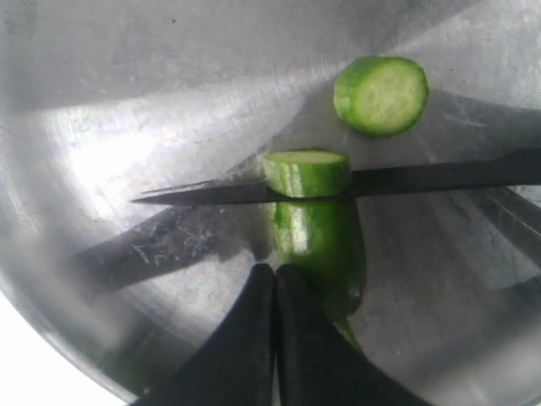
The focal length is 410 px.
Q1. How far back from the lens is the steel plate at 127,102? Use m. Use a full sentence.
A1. Along the camera's viewing axis, the steel plate at 127,102 is 0.129m out.

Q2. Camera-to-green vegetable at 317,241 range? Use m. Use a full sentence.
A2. The estimated depth of the green vegetable at 317,241 from the camera is 0.116m.

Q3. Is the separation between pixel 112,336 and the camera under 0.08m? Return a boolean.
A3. false

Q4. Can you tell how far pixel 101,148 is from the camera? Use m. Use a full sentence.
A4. In this image, the depth of pixel 101,148 is roughly 0.129m.

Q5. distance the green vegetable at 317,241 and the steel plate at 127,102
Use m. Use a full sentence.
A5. The segment joining the green vegetable at 317,241 and the steel plate at 127,102 has a length of 0.072m.

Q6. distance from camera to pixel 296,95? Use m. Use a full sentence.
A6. Pixel 296,95 appears at a camera distance of 0.133m.

